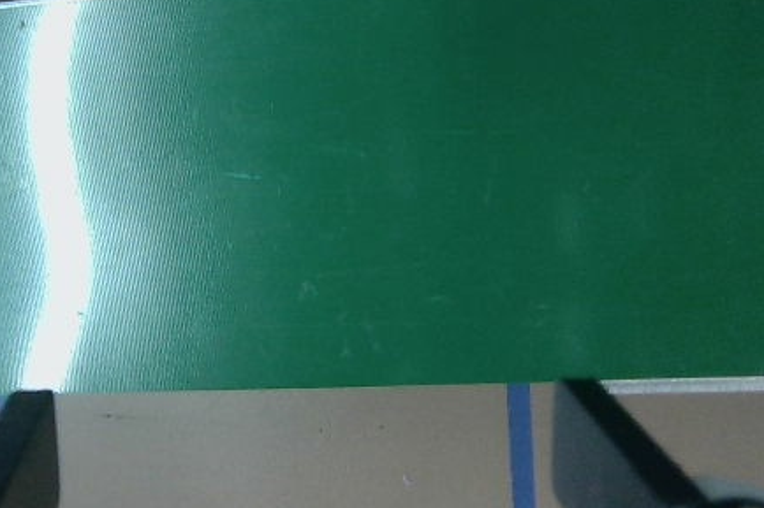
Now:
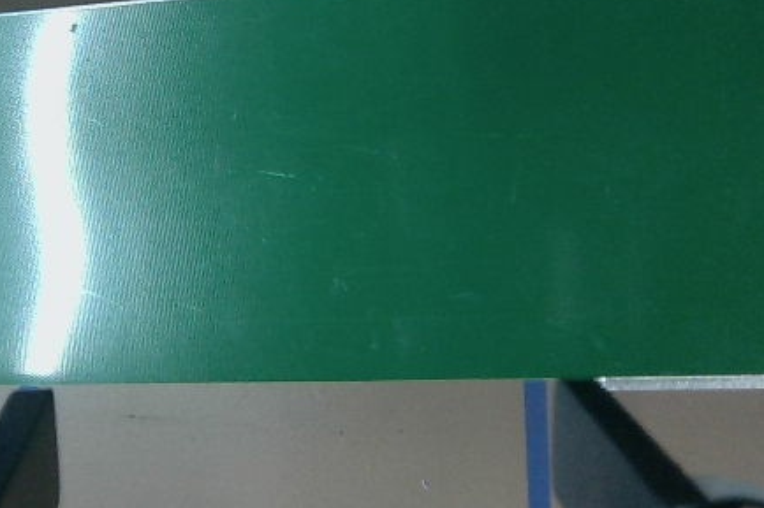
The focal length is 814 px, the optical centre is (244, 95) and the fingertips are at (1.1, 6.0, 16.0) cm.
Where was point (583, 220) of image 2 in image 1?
[560, 220]
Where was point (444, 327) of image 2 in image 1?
[417, 332]
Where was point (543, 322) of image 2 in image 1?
[518, 326]
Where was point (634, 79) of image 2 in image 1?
[614, 71]
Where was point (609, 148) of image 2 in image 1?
[588, 144]
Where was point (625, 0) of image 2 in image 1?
out of view
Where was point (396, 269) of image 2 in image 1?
[367, 273]
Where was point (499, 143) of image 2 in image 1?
[473, 139]
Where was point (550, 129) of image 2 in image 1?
[526, 124]
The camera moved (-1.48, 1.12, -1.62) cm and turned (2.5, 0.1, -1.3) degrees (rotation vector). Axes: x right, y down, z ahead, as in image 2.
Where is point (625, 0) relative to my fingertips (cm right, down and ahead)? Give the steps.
In image 1: out of view, so can't triangulate
Depth ≈ 27.0 cm
Right of the camera = (x - centre x) * depth / focal length = (625 - 244) * 27.0 / 814 = 12.6 cm
Down from the camera = (y - centre y) * depth / focal length = (0 - 95) * 27.0 / 814 = -3.2 cm
From the fingertips = (right, down, depth) - fingertips = (12.6, -3.2, 27.0) - (1.1, 6.0, 16.0) = (11.5, -9.2, 11.0) cm
Between the fingers? no
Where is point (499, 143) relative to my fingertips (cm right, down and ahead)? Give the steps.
In image 1: (473, 139)
Lens distortion: small
Corrected for the turn = (473, 139) rotated by (-2.5, -0.1, 1.3) degrees = (471, 180)
Shift in y = 180 - 143 = 37 px
Pixels from centre = 180 - 95 = 85 px
Depth = (focal length * move down - pixels from centre * move ahead) / shift = (814 * 1.12 - 85 * (-1.62)) / 37 = (911.68 - (-137.7)) / 37 = 1049.38 / 37 = 28.4 cm
Right of the camera = (x - centre x) * depth / focal length = (499 - 244) * 28.4 / 814 = 8.9 cm
Down from the camera = (y - centre y) * depth / focal length = (143 - 95) * 28.4 / 814 = 1.7 cm
From the fingertips = (right, down, depth) - fingertips = (8.9, 1.7, 28.4) - (1.1, 6.0, 16.0) = (7.8, -4.3, 12.4) cm
Between the fingers? no
